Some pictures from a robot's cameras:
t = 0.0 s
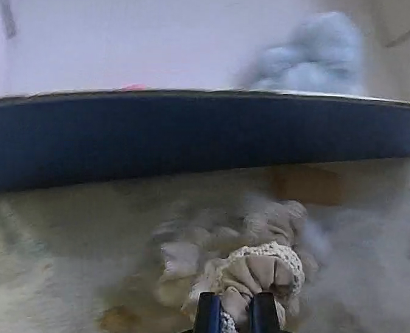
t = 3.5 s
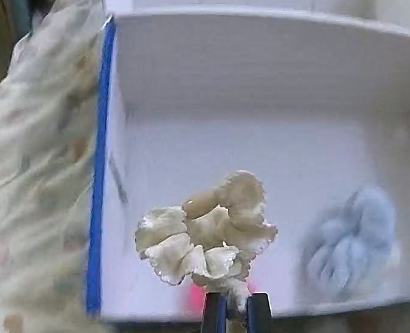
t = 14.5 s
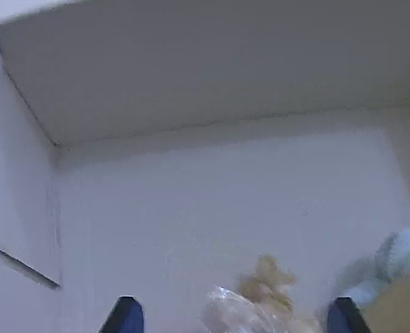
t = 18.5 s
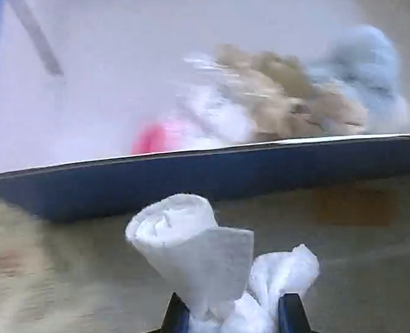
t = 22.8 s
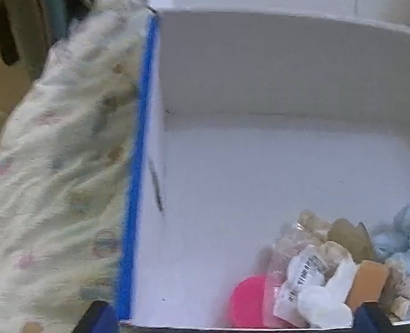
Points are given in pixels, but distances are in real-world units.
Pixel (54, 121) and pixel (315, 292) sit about 30.7 cm from each other.
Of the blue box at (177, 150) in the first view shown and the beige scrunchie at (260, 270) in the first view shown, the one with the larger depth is the blue box.
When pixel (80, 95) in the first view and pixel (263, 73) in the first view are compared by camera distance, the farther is pixel (263, 73) in the first view.
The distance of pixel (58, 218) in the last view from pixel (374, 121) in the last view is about 33.3 cm.
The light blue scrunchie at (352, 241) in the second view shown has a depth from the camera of 28.6 cm.
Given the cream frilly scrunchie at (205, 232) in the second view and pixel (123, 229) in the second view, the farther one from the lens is pixel (123, 229) in the second view.
